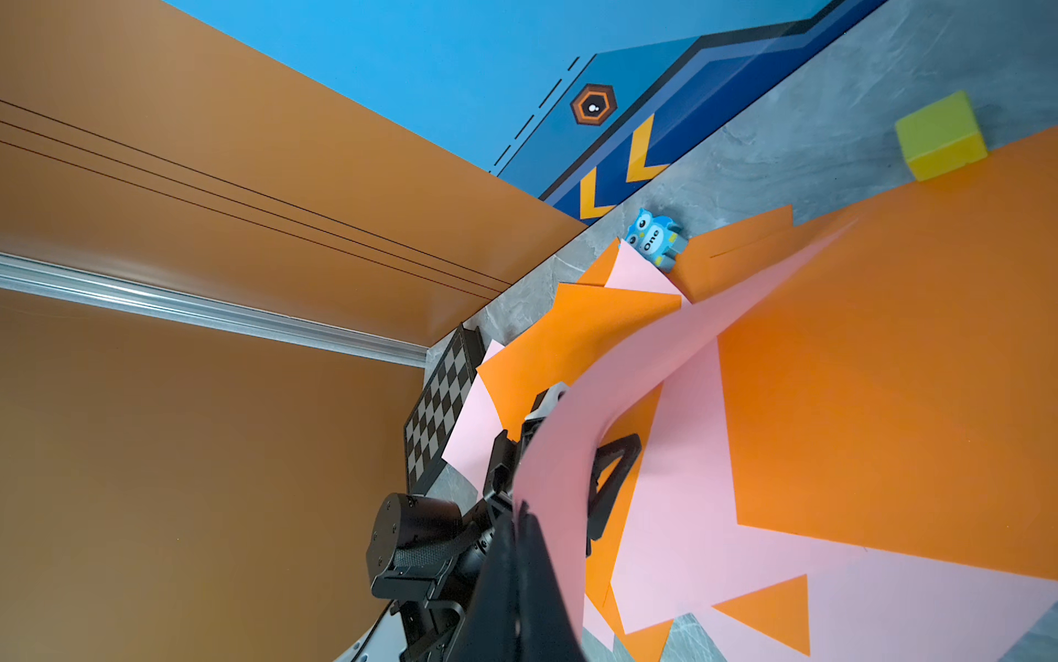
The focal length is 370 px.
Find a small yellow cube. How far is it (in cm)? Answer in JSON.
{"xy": [942, 143], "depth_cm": 21.6}
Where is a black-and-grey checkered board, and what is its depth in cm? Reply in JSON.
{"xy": [431, 421], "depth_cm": 73.7}
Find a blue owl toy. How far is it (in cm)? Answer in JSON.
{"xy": [656, 238], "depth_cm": 39.4}
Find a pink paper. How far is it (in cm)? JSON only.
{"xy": [733, 559], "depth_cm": 28.4}
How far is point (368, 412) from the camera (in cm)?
89.0
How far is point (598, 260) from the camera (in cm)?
48.9
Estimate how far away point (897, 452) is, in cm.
22.4
